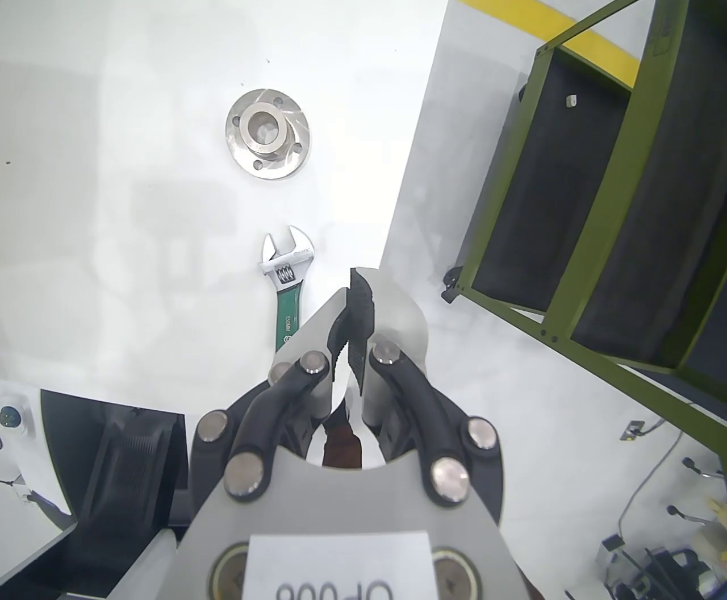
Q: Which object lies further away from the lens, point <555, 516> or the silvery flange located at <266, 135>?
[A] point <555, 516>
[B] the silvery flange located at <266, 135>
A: [A] point <555, 516>
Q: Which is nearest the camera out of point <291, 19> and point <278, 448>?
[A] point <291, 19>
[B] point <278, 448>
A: [B] point <278, 448>
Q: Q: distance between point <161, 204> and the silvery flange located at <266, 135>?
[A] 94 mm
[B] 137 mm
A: [A] 94 mm
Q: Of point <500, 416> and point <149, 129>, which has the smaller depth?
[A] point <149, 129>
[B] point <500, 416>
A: [A] point <149, 129>
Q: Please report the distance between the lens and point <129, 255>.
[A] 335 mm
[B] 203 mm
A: [B] 203 mm
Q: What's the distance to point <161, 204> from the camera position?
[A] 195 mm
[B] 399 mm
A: [A] 195 mm
